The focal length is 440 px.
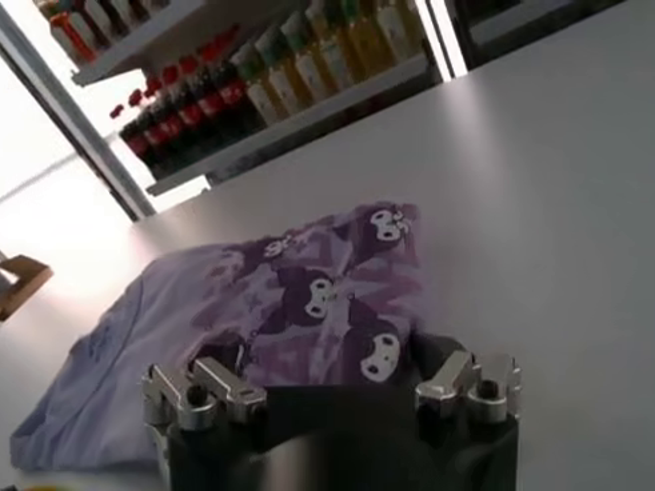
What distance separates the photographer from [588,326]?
19.6 centimetres

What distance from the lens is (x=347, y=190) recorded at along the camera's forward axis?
433 mm

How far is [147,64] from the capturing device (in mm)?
1489

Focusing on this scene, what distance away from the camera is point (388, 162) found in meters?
0.44

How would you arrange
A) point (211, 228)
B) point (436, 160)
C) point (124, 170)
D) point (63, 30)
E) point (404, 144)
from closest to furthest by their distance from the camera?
point (436, 160), point (404, 144), point (211, 228), point (63, 30), point (124, 170)

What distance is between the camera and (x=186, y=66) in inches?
47.65

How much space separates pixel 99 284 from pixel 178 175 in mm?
751

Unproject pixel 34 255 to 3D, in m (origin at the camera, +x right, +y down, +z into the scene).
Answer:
(-1.837, 0.062, 2.703)

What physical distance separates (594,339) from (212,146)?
3.872 feet

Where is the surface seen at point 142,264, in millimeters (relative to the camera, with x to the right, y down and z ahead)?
(-238, 25, 560)

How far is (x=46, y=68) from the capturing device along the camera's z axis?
1.80 metres

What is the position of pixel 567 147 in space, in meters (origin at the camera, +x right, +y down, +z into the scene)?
(0.167, -0.068, 0.311)

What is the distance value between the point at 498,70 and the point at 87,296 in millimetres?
570

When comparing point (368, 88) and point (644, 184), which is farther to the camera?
point (368, 88)

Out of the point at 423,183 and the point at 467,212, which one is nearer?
the point at 467,212

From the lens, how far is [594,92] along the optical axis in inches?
13.74

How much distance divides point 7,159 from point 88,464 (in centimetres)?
261.1

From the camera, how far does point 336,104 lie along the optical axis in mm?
1070

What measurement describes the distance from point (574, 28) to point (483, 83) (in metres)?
0.11

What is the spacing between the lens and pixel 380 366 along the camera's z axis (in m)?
0.22

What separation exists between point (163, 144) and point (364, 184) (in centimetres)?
100.8

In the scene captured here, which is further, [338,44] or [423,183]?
[338,44]

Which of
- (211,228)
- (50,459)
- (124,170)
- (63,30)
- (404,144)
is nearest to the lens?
(50,459)
